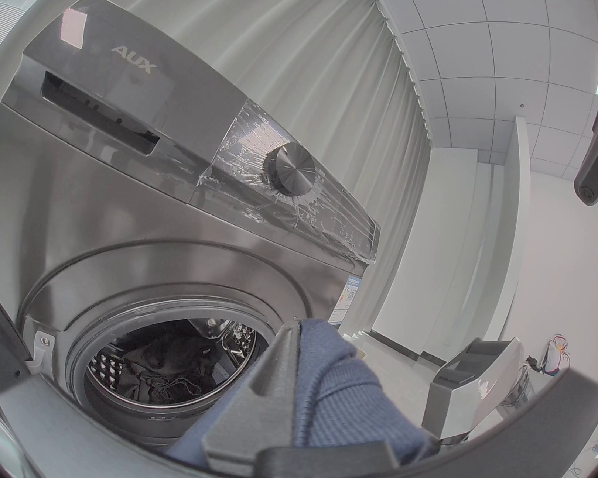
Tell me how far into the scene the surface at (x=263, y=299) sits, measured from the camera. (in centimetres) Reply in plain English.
It's roughly 24.8 cm from the lens.
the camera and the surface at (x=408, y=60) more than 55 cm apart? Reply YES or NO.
YES
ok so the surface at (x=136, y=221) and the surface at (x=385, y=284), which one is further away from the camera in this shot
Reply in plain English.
The surface at (x=385, y=284) lies farther out.
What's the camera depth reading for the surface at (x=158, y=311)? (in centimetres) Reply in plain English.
About 15.6 cm from the camera.
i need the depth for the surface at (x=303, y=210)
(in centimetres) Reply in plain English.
22.7 cm, roughly.
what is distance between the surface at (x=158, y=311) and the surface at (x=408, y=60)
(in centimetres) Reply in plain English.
Somewhere around 244.9 cm.
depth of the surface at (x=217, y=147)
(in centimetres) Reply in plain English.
Depth: 14.4 cm.
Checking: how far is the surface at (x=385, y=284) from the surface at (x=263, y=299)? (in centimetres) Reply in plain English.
Somewhere around 231.1 cm.
